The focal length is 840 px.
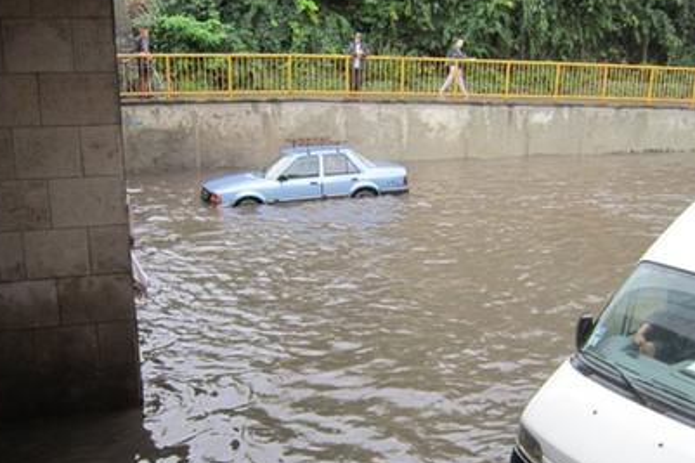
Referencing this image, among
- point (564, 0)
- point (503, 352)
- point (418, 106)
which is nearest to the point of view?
point (503, 352)

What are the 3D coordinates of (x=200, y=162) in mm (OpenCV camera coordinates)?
(-3631, -1705, 21035)

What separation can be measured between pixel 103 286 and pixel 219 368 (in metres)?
1.84

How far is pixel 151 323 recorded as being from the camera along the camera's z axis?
33.1 feet

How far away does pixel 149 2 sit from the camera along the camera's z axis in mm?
26604

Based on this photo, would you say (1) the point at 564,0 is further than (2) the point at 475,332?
Yes

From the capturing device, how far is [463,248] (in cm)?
1348

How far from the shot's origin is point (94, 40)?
23.1 ft

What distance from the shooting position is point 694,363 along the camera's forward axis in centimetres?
543

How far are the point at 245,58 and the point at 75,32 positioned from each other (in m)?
15.0

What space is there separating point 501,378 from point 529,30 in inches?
917

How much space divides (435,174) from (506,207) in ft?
14.2

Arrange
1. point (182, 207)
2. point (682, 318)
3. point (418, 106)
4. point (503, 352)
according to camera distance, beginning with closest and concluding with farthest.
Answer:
point (682, 318) → point (503, 352) → point (182, 207) → point (418, 106)

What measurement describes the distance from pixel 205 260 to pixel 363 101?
10772mm

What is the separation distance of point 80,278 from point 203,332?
2.69 m

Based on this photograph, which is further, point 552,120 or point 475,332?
point 552,120

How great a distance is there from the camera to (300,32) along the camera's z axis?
26.0 m

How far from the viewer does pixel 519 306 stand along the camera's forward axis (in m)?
10.6

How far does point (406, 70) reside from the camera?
2334 cm

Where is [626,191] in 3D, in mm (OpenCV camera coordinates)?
(6252, -894, 18643)

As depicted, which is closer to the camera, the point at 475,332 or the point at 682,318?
the point at 682,318

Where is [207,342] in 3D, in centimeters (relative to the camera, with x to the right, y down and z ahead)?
(-158, 125, 950)

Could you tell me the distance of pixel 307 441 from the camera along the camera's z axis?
7.16m
